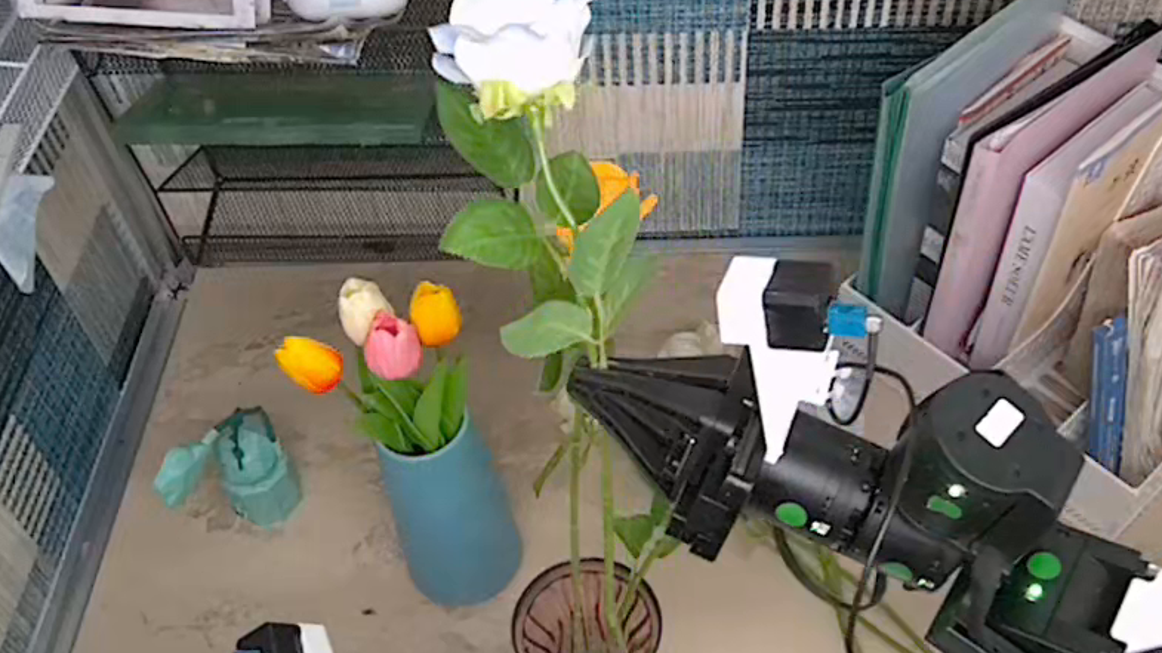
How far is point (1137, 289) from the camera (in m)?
0.889
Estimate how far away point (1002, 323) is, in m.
1.032
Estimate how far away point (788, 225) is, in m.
1.262
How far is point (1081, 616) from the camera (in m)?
0.514
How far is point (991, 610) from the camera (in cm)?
52.4
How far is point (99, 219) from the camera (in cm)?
114.5
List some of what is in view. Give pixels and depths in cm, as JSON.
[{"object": "orange red tulip", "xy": [317, 366], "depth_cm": 74.3}, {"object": "blue cylindrical vase", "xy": [446, 492], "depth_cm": 81.3}, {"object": "pink book", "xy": [977, 240], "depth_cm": 93.4}, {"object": "teal small watering can", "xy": [242, 462], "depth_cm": 95.5}, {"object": "green folder", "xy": [893, 236], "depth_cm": 101.0}]
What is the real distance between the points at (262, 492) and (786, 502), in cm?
61.2
